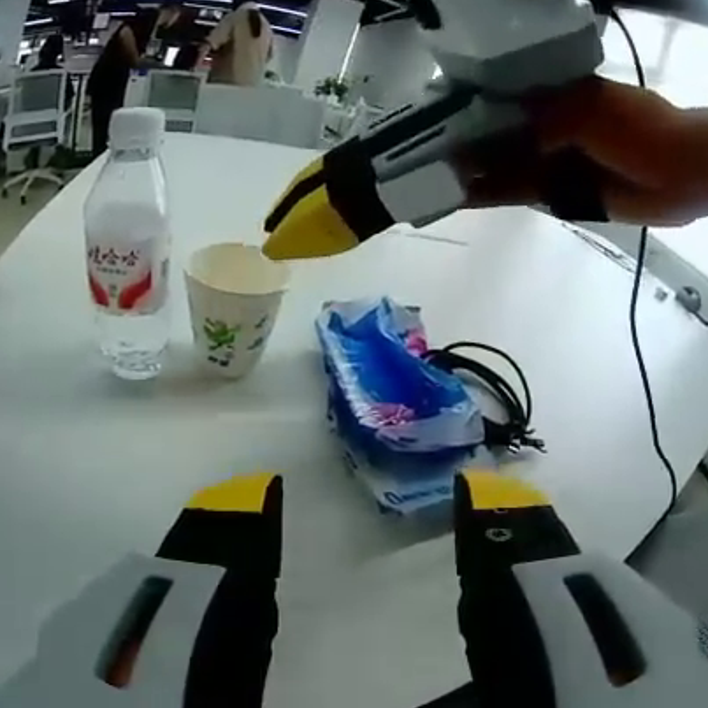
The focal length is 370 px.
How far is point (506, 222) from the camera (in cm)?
105.7
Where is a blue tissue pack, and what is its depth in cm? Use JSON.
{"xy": [406, 422], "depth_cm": 21.8}
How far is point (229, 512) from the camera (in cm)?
8.2
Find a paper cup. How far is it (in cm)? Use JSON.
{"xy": [239, 301], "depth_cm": 21.4}
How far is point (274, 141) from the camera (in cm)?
111.3
